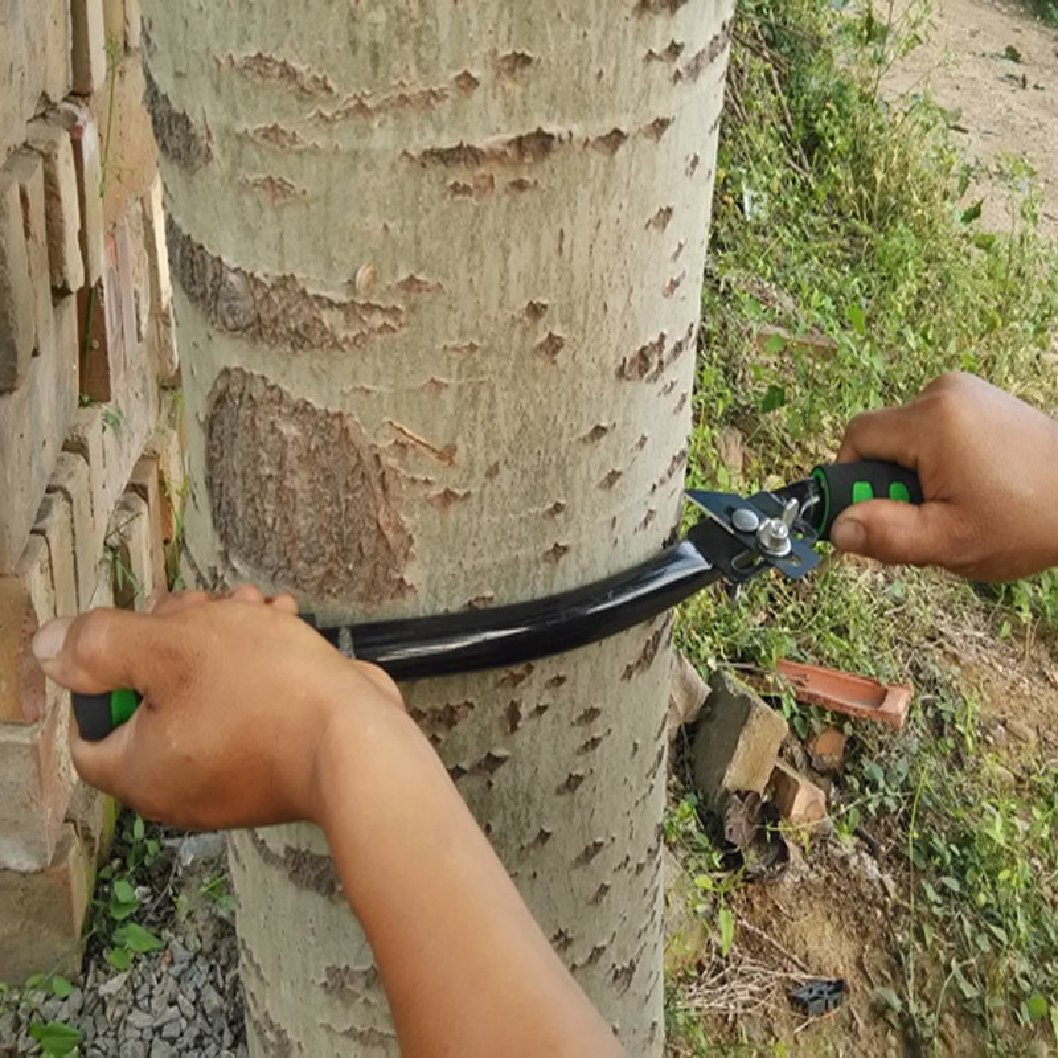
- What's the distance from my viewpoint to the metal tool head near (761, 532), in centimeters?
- 115.6 cm.
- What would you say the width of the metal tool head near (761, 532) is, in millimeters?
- I'd say 57 mm.
